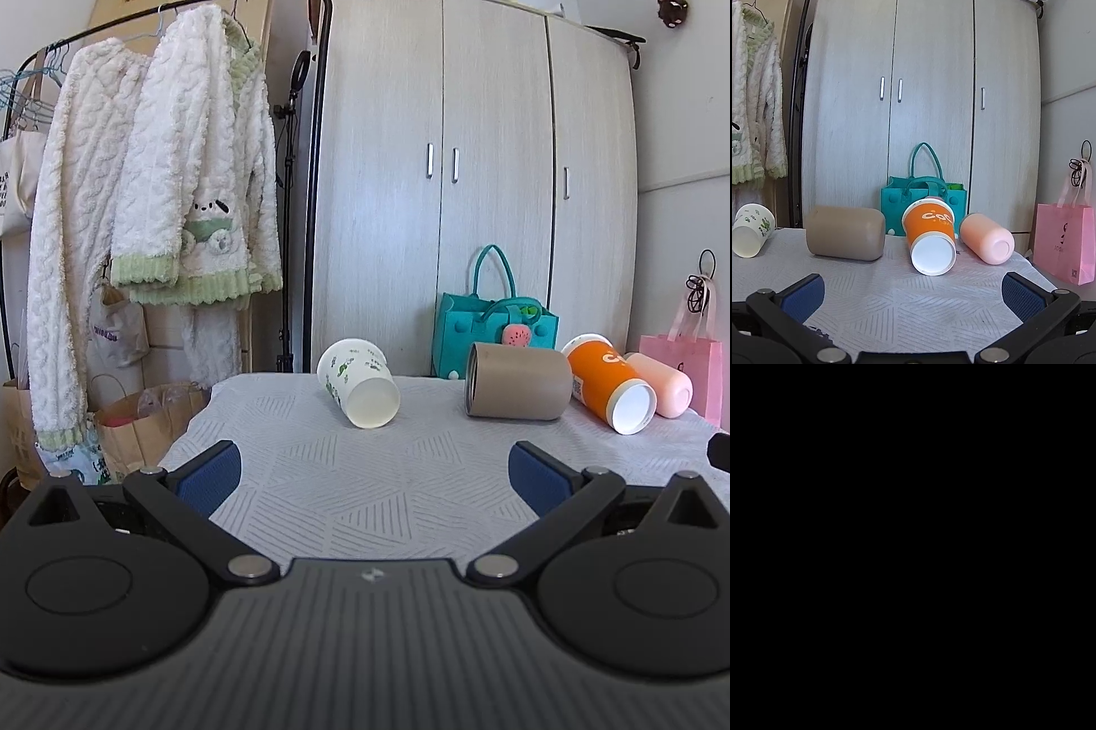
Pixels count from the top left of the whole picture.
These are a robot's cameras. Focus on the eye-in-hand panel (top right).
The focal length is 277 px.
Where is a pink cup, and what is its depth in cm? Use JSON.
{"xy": [987, 239], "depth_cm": 39.0}
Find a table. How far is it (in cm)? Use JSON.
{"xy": [894, 311], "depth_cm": 26.6}
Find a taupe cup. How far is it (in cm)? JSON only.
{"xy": [845, 233], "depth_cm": 36.6}
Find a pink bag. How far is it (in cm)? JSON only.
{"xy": [1066, 242], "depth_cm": 85.3}
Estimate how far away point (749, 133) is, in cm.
77.0
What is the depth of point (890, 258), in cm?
40.7
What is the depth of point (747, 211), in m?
0.384
